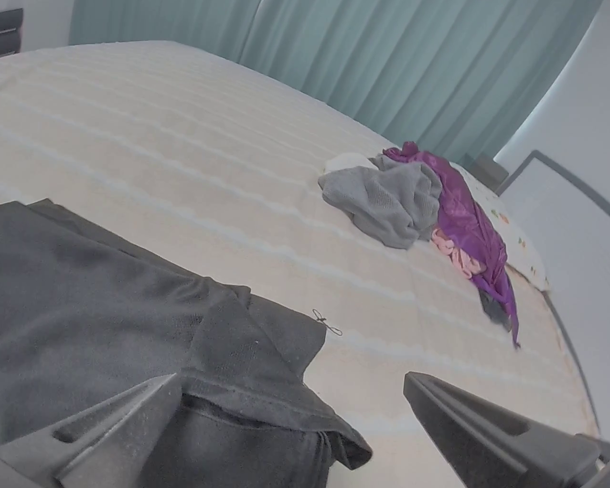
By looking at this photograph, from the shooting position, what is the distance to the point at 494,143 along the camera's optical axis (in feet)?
4.402

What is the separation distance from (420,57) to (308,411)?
1.641 metres

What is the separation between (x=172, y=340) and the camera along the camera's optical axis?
0.139 m

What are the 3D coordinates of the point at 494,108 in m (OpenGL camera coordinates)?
(1.165, 0.846, -1.201)

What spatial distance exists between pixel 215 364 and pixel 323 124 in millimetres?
765

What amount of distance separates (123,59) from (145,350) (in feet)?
2.717

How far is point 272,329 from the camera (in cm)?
17.8

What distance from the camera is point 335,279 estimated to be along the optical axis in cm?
26.6

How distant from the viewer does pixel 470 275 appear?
454mm

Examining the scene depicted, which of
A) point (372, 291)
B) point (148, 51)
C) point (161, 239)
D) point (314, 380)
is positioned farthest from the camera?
point (148, 51)

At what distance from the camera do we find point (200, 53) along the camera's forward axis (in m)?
0.922

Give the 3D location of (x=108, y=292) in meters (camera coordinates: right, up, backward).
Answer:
(-0.132, -0.031, -0.136)

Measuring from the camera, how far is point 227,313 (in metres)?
0.165

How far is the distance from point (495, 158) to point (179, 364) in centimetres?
191.5

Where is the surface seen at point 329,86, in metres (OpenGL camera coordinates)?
(0.148, 0.922, -1.311)

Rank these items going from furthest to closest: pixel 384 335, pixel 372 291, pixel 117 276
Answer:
pixel 372 291 → pixel 384 335 → pixel 117 276

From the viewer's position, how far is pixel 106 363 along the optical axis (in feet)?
0.353

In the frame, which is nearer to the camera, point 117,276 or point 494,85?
point 117,276

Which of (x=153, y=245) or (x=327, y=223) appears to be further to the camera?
(x=327, y=223)

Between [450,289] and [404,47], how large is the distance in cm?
139.4

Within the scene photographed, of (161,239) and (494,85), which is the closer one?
(161,239)

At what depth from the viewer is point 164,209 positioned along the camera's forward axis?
0.738 ft

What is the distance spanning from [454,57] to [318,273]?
1586 millimetres
